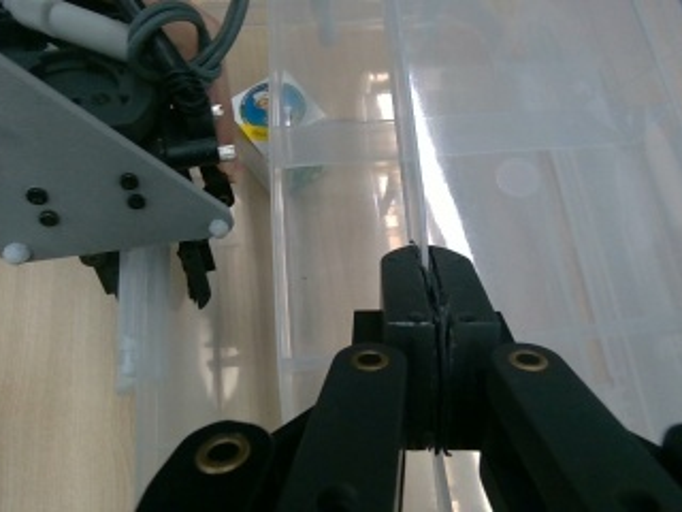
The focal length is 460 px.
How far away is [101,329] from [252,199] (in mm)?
124

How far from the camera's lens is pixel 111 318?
0.299 m

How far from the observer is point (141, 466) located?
261mm

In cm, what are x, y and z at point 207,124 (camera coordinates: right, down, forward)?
(-4.7, -4.7, 16.9)

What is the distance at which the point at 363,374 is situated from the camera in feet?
0.228

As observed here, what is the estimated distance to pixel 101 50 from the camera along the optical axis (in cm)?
14.8

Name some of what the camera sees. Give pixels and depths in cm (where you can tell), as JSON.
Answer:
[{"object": "sheet", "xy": [416, 161]}, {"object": "small round sticker", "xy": [267, 105], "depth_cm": 27.5}]

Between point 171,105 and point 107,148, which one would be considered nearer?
point 107,148

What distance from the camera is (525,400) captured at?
0.062 metres

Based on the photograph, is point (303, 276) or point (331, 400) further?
point (303, 276)

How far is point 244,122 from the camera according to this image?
0.896 feet

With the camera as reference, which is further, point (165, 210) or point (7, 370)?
point (7, 370)

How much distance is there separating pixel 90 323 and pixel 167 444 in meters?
0.090

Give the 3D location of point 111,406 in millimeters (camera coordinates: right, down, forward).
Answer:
(-133, 88, 282)

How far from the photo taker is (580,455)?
0.052m

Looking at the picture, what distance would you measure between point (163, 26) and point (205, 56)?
15 mm

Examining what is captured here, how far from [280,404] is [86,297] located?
14.0cm

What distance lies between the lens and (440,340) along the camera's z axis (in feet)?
0.269
